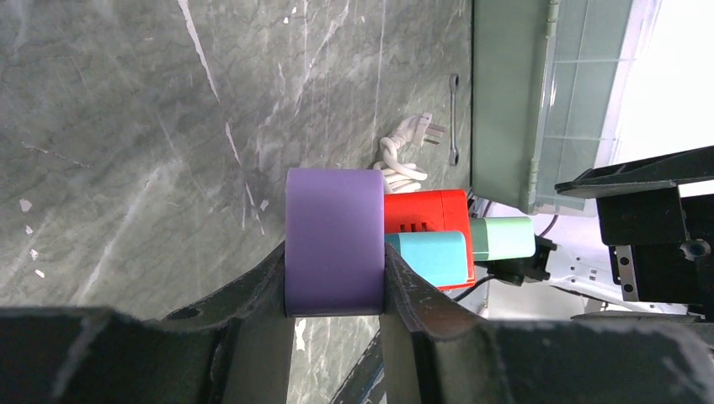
The distance between the lens and the spot at pixel <204, 226> is 21.4 cm.
The spot at pixel <125, 380> appears at a camera distance of 4.0 cm.
From the viewpoint of this photo, the spot at pixel <153, 161> is 18.2 cm away.
Looking at the spot at pixel <679, 171> and the spot at pixel <50, 248>, the one further back is the spot at pixel <679, 171>.
Along the camera's viewing axis, the spot at pixel <460, 311> is 7.8 cm out.
As the crow flies, the spot at pixel <679, 171> to the spot at pixel <125, 380> is 29.9 cm.
The range from the camera to the spot at pixel <560, 23> is 46.3 cm.
